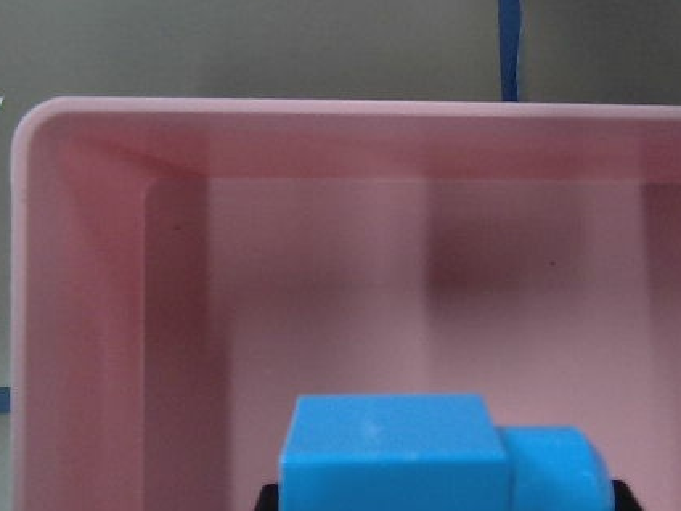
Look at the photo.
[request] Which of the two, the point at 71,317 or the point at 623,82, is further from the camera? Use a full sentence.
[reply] In terms of distance to the camera, between the point at 71,317 and the point at 623,82 the larger belongs to the point at 623,82.
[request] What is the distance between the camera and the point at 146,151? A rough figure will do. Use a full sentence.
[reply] From the viewpoint of this photo, the point at 146,151 is 257 mm away.
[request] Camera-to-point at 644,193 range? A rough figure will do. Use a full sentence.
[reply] The distance between the lens and the point at 644,193 is 308 mm.
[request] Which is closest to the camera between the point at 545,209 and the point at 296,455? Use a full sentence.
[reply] Between the point at 545,209 and the point at 296,455, the lens is nearest to the point at 296,455.
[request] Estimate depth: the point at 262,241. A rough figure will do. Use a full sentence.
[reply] From the lens, the point at 262,241 is about 304 mm away.
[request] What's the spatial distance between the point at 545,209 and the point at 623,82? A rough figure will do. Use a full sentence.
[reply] The vector from the point at 545,209 to the point at 623,82 has a length of 66 mm.
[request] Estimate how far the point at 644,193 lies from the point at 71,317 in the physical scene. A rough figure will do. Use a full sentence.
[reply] The vector from the point at 71,317 to the point at 644,193 has a length of 228 mm.
